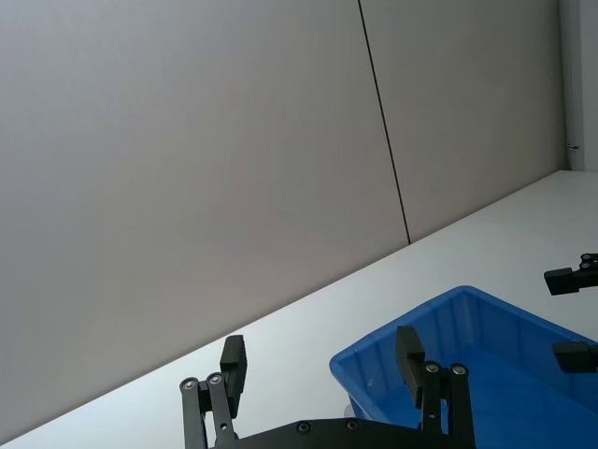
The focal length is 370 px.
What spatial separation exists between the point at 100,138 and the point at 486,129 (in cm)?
65.2

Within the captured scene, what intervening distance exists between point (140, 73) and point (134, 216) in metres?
0.181

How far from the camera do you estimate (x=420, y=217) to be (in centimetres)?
67.8

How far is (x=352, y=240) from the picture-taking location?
62.8 centimetres

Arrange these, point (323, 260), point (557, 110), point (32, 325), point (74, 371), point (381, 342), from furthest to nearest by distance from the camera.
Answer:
point (557, 110) > point (323, 260) > point (74, 371) > point (32, 325) > point (381, 342)

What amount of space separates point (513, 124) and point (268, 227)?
532 millimetres

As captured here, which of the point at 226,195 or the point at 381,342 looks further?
the point at 226,195

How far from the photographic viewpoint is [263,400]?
40.6 cm

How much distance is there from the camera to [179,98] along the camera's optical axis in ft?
1.578

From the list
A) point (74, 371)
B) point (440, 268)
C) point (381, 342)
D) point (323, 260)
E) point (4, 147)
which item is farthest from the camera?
point (323, 260)

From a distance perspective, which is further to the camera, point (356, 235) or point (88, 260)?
point (356, 235)

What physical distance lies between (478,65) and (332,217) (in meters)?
0.390

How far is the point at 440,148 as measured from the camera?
26.16 inches

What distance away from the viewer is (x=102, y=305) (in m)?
0.483

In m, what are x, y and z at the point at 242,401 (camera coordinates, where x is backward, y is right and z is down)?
(-0.413, -0.065, 0.206)

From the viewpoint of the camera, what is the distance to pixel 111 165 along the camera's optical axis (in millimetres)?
462

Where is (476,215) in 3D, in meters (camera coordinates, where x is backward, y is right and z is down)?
(-0.702, 0.336, -0.006)

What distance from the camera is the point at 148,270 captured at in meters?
0.499

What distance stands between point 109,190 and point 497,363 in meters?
0.483

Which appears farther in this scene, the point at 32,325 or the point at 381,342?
the point at 32,325

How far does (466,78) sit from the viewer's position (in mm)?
655

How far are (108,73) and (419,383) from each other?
47.7 cm

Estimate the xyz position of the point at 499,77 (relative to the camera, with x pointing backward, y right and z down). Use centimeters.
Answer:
(-68.2, 37.2, -26.4)
